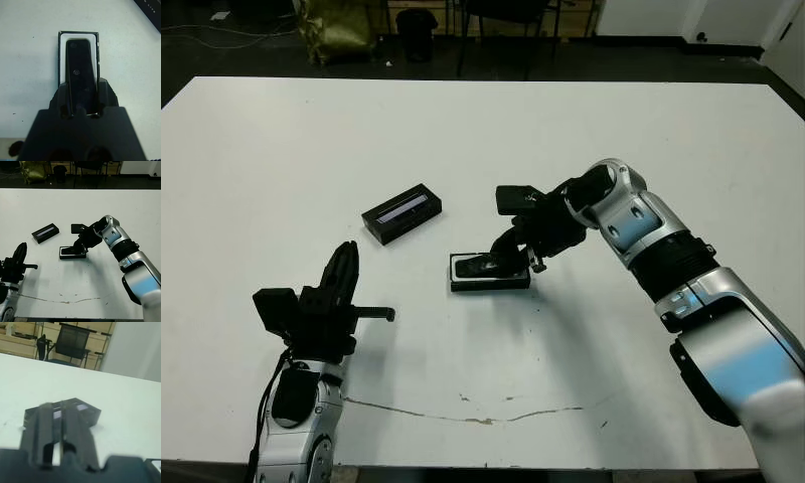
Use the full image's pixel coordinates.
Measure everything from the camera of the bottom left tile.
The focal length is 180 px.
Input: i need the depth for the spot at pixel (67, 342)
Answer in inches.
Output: Roughly 89.1 in.
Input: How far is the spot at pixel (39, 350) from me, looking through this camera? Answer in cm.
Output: Roughly 217.6 cm.
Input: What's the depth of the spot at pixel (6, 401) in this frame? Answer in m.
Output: Roughly 0.280 m.
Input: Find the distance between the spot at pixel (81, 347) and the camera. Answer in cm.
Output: Roughly 226.8 cm.
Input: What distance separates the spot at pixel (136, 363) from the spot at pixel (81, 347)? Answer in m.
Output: Roughly 0.728 m.
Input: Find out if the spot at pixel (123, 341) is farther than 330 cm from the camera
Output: No.
